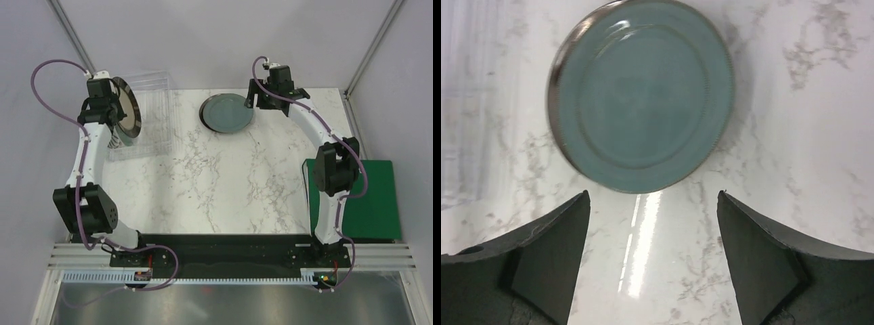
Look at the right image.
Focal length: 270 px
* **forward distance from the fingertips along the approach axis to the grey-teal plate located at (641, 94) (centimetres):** 18.3
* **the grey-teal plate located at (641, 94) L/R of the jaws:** left
